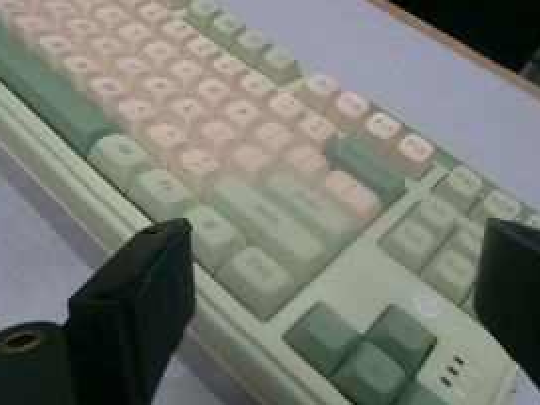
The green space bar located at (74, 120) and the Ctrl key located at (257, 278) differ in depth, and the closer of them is the Ctrl key.
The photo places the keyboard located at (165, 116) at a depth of 18.5 centimeters.
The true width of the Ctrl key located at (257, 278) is 2.2 centimeters.
